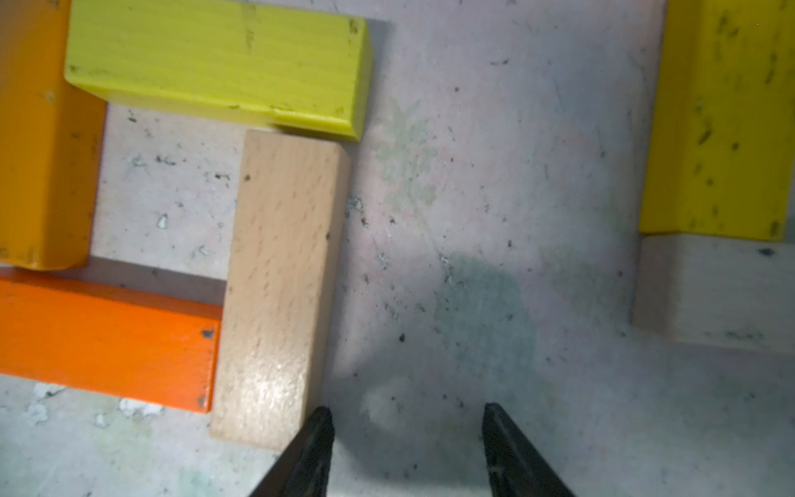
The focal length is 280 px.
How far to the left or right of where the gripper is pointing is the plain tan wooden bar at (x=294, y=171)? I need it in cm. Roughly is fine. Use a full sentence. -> The lateral offset of the plain tan wooden bar at (x=294, y=171) from the gripper fingertips is 3 centimetres left.
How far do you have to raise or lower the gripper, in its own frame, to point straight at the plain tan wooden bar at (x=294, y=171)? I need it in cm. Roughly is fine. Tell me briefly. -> Move the gripper 7 centimetres up.
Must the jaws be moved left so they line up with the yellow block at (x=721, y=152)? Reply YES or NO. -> NO
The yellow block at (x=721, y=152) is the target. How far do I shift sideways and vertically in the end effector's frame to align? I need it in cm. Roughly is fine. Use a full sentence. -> It's 9 centimetres right and 8 centimetres up in the gripper's frame.
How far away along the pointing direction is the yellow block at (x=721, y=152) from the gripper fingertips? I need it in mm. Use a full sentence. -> Depth-wise, along the approach, the yellow block at (x=721, y=152) lies in front of the fingers by 20 millimetres.
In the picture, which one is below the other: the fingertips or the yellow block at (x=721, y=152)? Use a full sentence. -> In the picture, the fingertips are below the yellow block at (x=721, y=152).
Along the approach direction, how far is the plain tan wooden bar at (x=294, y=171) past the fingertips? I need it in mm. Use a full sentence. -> Along the tool axis, the plain tan wooden bar at (x=294, y=171) sits beyond the tool tip by 22 millimetres.
